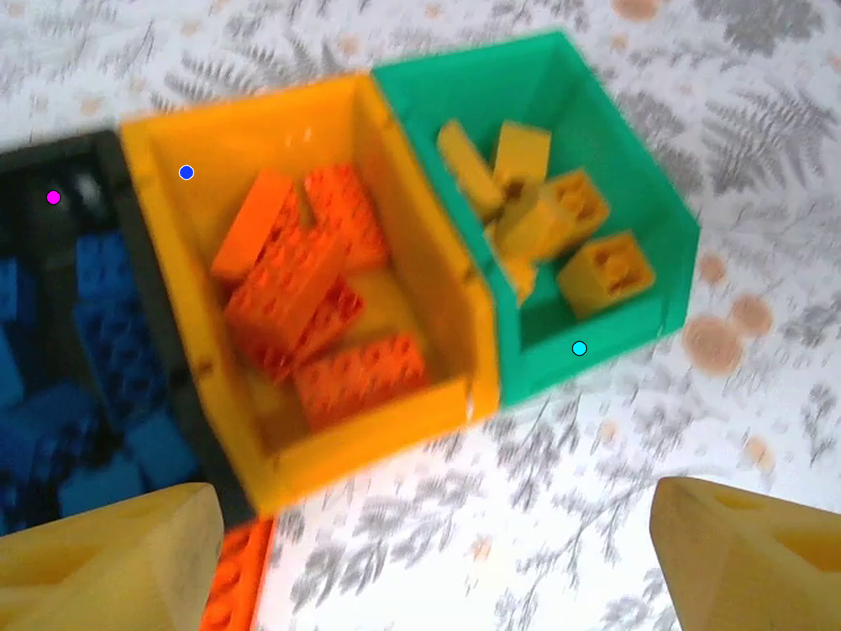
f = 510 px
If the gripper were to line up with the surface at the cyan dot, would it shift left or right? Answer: With respect to the fingers, the surface at the cyan dot is located on the right.
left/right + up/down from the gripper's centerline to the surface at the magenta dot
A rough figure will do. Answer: To point right at the surface at the magenta dot, I need to shift 173 millimetres left and 19 millimetres up.
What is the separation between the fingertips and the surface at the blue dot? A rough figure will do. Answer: The surface at the blue dot is located 224 millimetres from the end effector's fingertips.
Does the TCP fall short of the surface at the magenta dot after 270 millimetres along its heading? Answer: No.
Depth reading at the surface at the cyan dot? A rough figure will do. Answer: The surface at the cyan dot is at a depth of 261 millimetres.
